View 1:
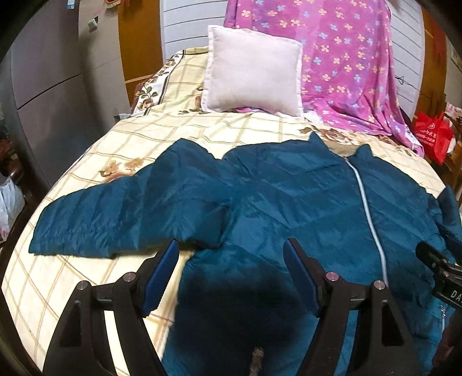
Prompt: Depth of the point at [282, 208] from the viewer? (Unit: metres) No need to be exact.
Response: 0.24 m

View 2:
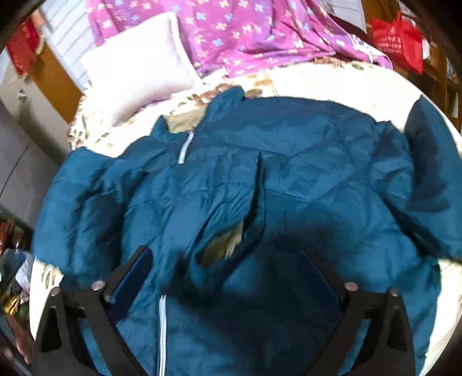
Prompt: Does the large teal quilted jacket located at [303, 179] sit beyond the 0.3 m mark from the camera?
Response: nope

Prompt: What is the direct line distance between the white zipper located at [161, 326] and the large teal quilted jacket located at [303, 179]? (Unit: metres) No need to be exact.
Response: 0.20 m

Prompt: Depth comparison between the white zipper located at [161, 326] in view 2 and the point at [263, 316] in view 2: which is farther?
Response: the white zipper located at [161, 326] in view 2

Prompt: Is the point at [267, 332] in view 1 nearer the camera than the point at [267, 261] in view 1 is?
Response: yep

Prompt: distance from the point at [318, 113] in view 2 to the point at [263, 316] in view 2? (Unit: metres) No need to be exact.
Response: 0.24 m

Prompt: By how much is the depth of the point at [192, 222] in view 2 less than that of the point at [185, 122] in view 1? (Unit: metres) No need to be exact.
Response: 0.39 m

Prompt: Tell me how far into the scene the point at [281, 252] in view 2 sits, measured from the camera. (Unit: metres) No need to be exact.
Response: 0.14 m

